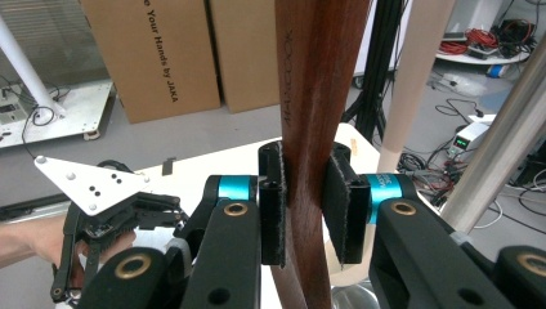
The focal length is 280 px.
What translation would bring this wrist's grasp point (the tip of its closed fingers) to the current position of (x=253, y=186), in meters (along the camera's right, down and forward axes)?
(-0.015, 0.002, -0.026)

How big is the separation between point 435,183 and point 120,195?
1470 mm

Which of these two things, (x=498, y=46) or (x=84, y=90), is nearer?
(x=84, y=90)

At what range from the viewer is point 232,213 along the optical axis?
6.9 cm

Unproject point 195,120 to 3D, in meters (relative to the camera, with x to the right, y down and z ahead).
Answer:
(-0.524, -0.227, 1.876)

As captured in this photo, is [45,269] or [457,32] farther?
[457,32]

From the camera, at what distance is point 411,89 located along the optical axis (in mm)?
153

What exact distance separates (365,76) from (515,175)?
851 mm

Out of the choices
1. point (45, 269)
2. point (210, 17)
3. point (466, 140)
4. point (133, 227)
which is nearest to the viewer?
point (133, 227)

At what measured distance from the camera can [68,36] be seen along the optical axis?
2141 millimetres

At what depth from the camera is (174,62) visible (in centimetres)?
171.8

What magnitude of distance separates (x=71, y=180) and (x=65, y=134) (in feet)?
5.845

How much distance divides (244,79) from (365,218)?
72.43 inches

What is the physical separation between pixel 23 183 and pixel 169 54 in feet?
3.410

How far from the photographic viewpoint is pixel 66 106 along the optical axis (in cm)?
192.7

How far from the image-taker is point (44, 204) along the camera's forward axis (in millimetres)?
1330

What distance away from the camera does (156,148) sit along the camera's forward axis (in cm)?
165.5

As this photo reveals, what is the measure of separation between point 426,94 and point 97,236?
2.291m

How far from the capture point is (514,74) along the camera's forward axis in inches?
90.52

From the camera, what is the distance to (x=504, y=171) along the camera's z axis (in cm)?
14.0

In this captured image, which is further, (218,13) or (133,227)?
(218,13)

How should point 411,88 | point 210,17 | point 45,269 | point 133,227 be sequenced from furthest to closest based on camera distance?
point 210,17 > point 45,269 > point 133,227 > point 411,88

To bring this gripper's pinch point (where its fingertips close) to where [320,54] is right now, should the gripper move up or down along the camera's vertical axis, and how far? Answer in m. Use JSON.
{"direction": "up", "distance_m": 0.034}

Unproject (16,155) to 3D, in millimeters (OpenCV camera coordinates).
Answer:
(-1514, 6, 1634)

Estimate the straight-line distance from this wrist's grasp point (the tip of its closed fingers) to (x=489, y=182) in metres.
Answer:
0.111

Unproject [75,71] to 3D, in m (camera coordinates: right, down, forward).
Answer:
(-1.635, -0.683, 2.291)

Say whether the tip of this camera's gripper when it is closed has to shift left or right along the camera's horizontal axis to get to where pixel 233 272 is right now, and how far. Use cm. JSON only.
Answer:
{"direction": "left", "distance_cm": 1.6}
